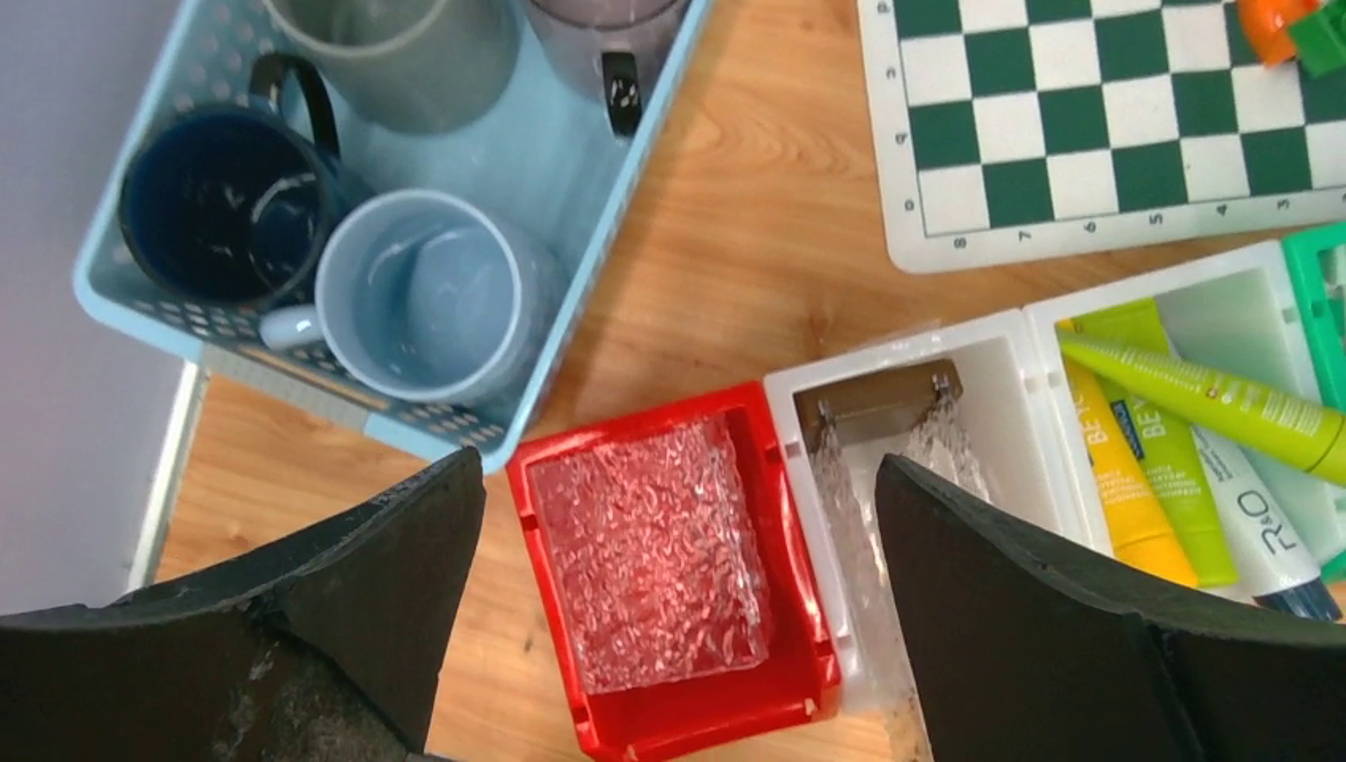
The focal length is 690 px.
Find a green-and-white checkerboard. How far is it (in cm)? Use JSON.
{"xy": [1091, 127], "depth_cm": 38.1}
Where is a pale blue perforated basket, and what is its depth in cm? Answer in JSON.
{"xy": [535, 162], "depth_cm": 37.9}
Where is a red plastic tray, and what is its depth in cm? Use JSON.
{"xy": [675, 718], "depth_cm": 34.3}
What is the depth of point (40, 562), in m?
0.364
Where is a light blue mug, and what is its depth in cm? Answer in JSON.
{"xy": [442, 284], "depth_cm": 37.1}
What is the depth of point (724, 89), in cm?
38.2
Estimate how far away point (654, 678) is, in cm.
28.5
